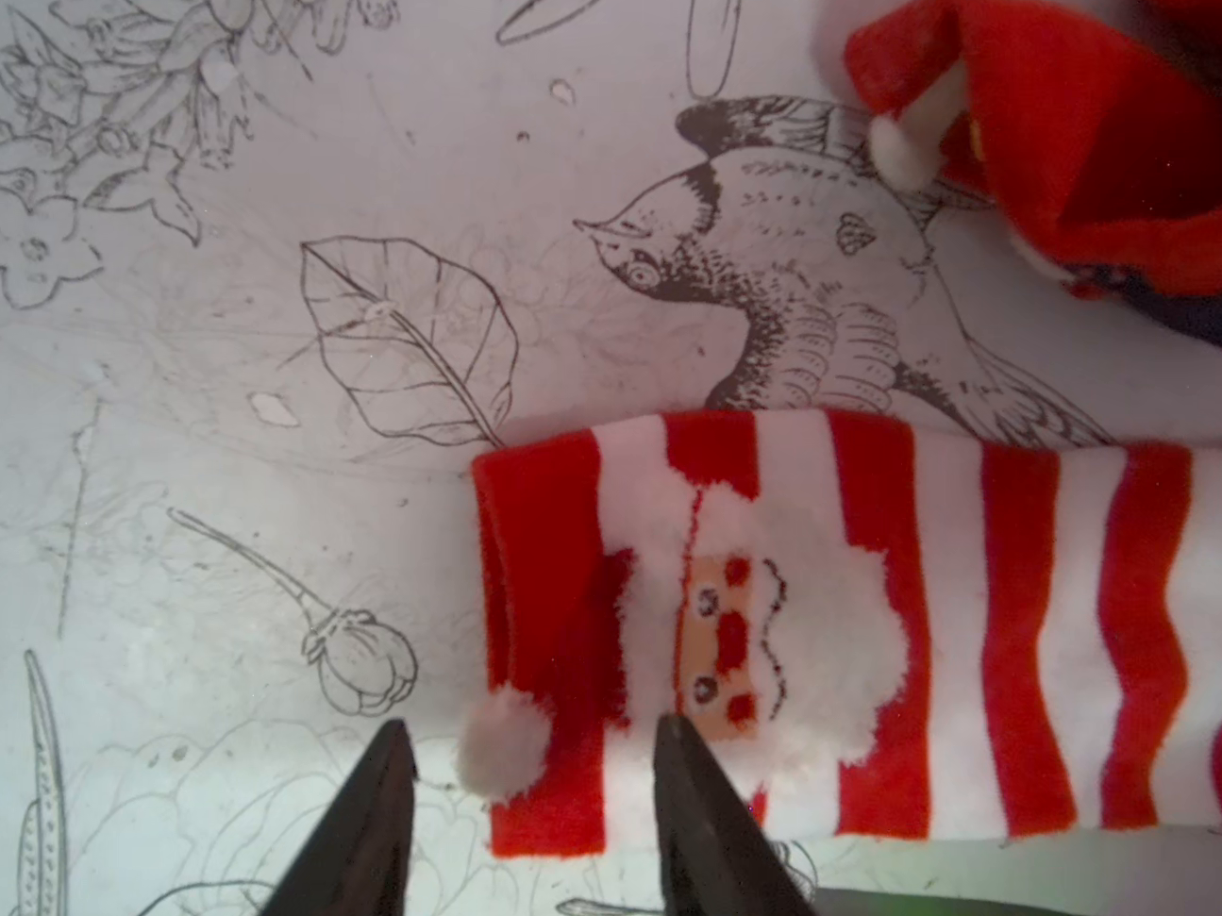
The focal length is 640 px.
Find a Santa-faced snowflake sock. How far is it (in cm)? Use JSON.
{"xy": [962, 640], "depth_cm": 12.8}
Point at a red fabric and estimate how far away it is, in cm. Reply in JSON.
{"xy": [1164, 149], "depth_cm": 9.9}
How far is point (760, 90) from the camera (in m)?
0.12
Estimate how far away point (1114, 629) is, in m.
0.13
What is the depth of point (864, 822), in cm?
12.7
